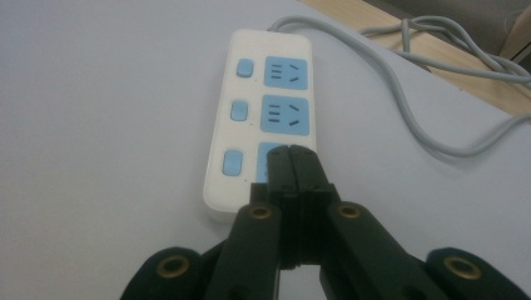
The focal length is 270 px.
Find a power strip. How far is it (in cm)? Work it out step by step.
Position in the image: (266, 108)
Opposite edges: (215, 120), (315, 138)
Size in the image = sqrt((315 - 215)^2 + (138 - 120)^2) = 102 px
Real size ≈ 7.1 cm
Distance = focal length * real size / size in the image = 270 * 7.1 / 102 = 18.8 cm
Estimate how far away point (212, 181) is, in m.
0.168
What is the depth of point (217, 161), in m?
0.175
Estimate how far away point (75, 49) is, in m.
0.252
